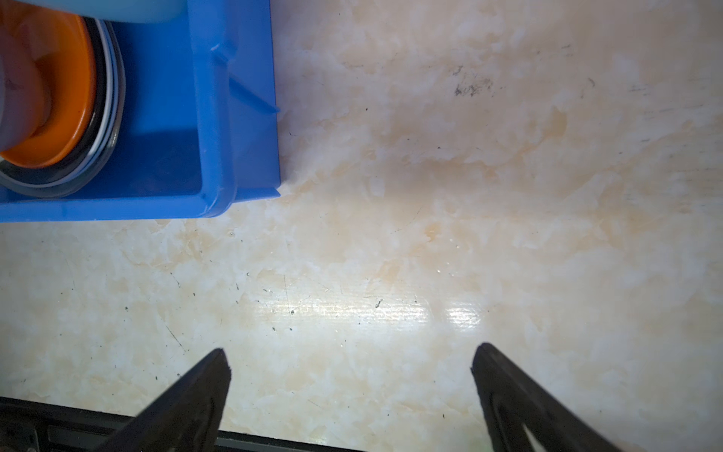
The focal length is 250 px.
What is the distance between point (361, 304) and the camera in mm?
223

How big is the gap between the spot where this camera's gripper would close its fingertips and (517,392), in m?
0.053

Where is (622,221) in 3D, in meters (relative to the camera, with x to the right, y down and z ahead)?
(0.193, 0.004, 0.180)

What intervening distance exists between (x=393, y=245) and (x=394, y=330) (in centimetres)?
7.0

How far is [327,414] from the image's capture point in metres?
0.239

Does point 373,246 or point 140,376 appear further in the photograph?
point 140,376

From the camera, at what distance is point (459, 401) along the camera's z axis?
21.4cm

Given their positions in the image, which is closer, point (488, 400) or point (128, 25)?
point (488, 400)

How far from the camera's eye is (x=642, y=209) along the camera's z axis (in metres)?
0.178

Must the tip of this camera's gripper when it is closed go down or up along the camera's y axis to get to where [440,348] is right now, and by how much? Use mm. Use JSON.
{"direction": "down", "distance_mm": 54}

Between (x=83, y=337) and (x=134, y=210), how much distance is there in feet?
0.900

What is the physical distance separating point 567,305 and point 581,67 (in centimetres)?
16.2

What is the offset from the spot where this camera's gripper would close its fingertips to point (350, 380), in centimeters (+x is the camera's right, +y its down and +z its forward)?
(0.0, 9.0, 13.7)

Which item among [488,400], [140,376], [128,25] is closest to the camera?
[488,400]

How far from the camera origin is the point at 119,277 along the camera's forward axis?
0.273 meters

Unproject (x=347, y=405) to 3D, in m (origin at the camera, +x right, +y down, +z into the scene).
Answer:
(-0.004, 0.164, 0.234)

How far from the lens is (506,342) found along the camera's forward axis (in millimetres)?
202

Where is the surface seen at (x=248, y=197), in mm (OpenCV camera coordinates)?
(-69, -11, 170)

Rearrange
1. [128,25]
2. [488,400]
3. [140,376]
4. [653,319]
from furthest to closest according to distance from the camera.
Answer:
[140,376] > [128,25] > [653,319] > [488,400]

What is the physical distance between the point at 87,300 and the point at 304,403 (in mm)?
268

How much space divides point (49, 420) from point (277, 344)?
13.09 inches

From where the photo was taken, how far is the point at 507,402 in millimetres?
77

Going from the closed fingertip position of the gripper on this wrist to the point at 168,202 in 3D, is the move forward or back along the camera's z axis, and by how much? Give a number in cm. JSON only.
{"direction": "forward", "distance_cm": 4.2}

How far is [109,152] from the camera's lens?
0.233m

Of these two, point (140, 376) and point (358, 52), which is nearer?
point (358, 52)

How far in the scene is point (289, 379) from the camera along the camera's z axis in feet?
0.798

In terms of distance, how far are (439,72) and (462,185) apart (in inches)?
3.29
